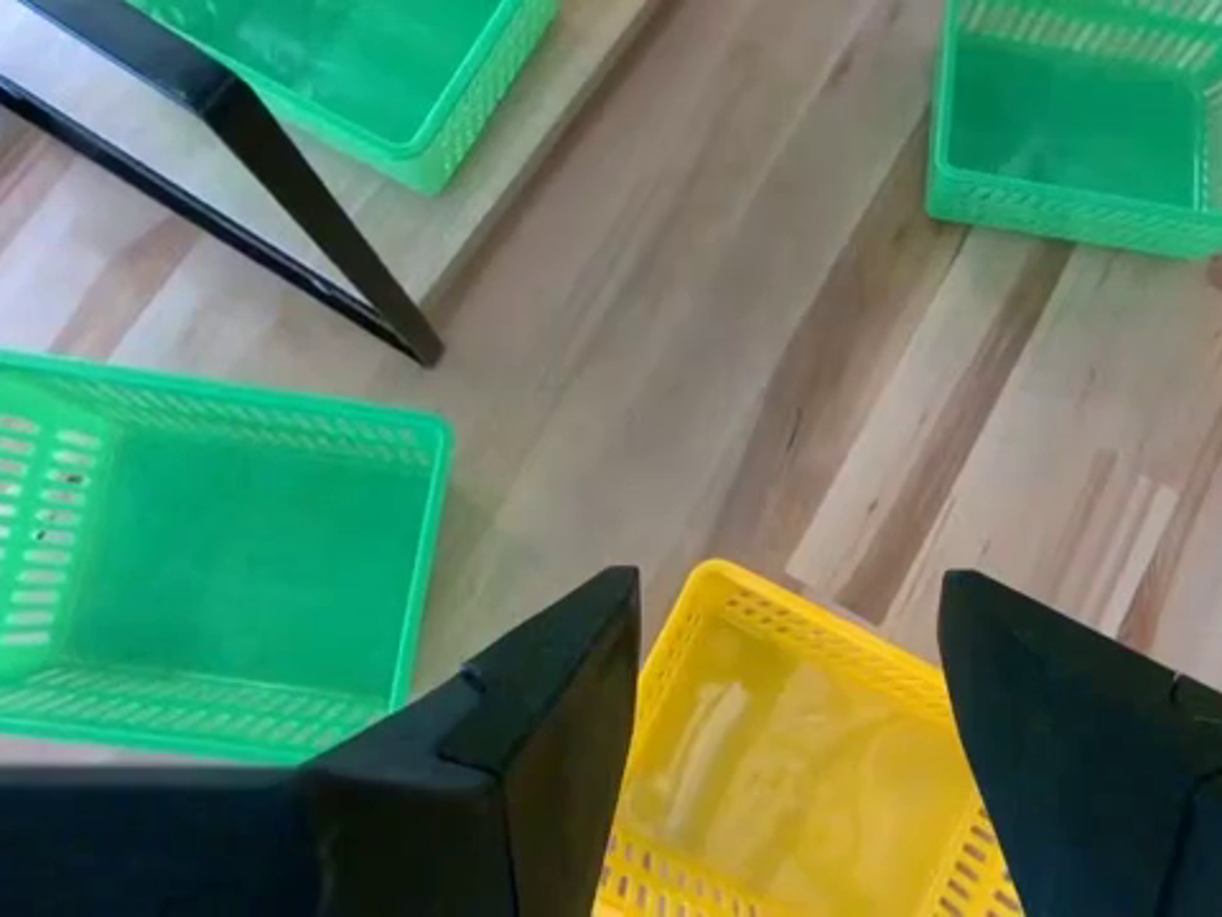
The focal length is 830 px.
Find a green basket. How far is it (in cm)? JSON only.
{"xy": [174, 538], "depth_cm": 30.5}
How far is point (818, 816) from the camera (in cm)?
31.1
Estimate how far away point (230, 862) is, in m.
0.03
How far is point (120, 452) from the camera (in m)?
0.31
